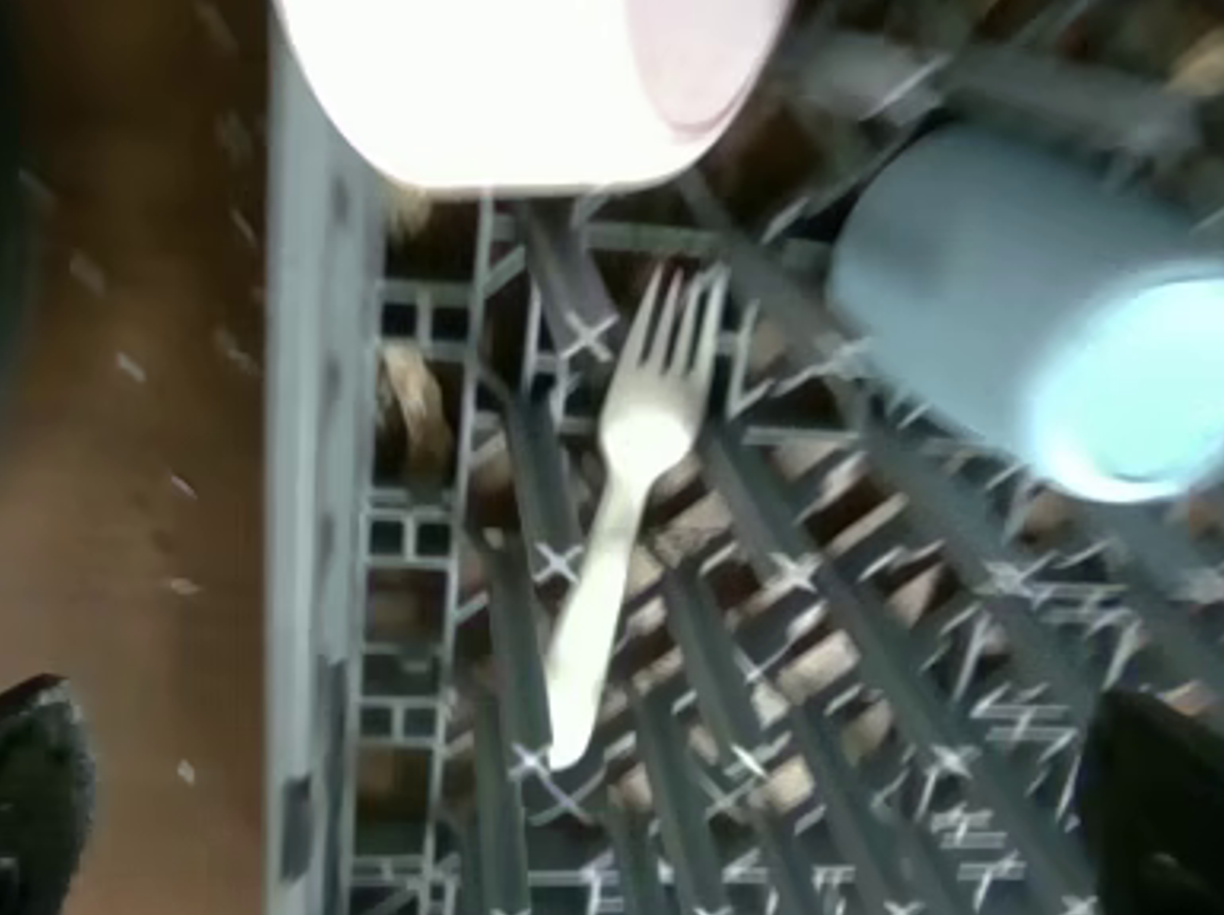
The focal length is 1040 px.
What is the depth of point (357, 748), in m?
0.329
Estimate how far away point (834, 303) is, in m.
0.276
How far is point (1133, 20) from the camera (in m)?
0.270
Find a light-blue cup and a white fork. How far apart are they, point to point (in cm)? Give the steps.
Light-blue cup: pixel (1092, 335), depth ≈ 19.8 cm
White fork: pixel (653, 411), depth ≈ 28.0 cm
Offset across the image ≈ 8.0 cm
Depth offset = 28.0 - 19.8 = 8.2 cm
Total distance = √(offset across the image² + depth offset²) = √(8.0² + 8.2²) = 11.5 cm
